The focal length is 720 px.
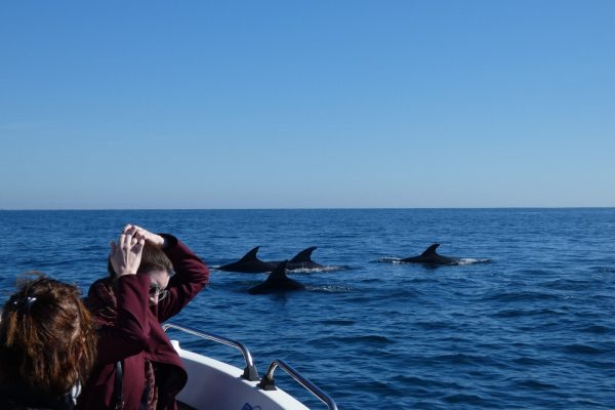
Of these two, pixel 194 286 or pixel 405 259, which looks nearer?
pixel 194 286

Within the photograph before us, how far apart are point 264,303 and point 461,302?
509 centimetres

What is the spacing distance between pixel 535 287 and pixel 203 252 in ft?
73.7

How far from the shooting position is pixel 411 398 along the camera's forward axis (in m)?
9.76

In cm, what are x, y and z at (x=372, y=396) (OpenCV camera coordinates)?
(88, 260, 984)

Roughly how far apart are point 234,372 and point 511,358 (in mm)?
7656

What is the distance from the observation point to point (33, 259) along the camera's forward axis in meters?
32.3

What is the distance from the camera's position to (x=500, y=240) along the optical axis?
55.2 metres

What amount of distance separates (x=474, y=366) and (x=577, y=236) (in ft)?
176

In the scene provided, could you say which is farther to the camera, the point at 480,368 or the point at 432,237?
the point at 432,237

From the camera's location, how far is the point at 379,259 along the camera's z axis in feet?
109

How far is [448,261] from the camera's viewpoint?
31.2 metres

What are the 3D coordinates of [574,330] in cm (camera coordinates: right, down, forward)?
(534, 251, 1451)

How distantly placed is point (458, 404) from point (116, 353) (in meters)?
7.32

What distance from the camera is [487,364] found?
37.9 ft

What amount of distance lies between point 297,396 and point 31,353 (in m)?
7.66

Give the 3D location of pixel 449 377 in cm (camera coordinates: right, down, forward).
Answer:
(211, 257, 1077)

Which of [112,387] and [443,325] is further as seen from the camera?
[443,325]

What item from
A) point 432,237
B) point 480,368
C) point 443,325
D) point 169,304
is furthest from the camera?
point 432,237

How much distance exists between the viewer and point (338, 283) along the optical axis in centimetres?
2336

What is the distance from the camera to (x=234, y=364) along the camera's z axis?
36.6ft

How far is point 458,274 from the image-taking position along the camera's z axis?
87.6ft

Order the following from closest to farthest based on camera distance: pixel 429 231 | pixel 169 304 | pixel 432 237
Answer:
pixel 169 304
pixel 432 237
pixel 429 231
